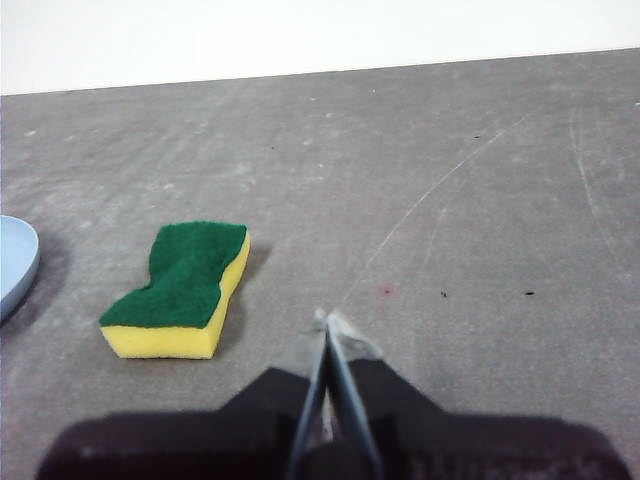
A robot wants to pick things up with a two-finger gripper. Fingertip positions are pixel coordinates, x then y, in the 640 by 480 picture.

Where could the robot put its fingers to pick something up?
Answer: [[144, 284], [242, 287]]

